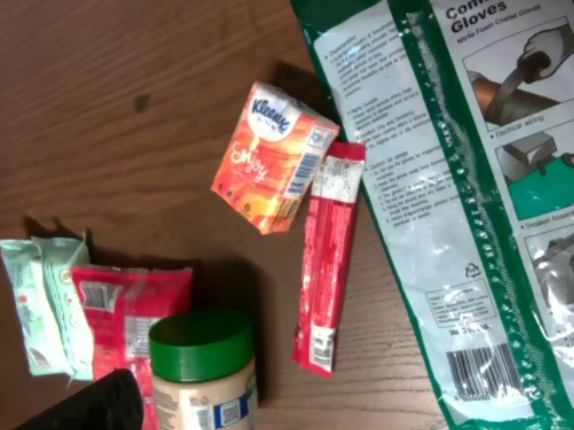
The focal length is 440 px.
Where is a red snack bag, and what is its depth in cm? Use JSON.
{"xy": [329, 227], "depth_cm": 26.2}
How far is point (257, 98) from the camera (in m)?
0.245
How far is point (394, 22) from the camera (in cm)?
22.5
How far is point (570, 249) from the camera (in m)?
0.213
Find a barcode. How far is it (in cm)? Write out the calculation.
Position in the image: (483, 370)
Endpoints: (452, 378), (515, 367)
Apparent size = √((515 − 452)² + (378 − 367)²) = 64 px
Physical size ≈ 3.6 cm
Depth = focal length × physical size ÷ apparent size = 440 × 3.6 ÷ 64 = 24.8 cm
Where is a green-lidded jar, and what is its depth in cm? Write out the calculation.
Position in the image: (201, 340)
Endpoints: (154, 391), (254, 383)
Apparent size = √((254 − 154)² + (391 − 383)²) = 100 px
Physical size ≈ 6.2 cm
Depth = focal length × physical size ÷ apparent size = 440 × 6.2 ÷ 100 = 27.3 cm
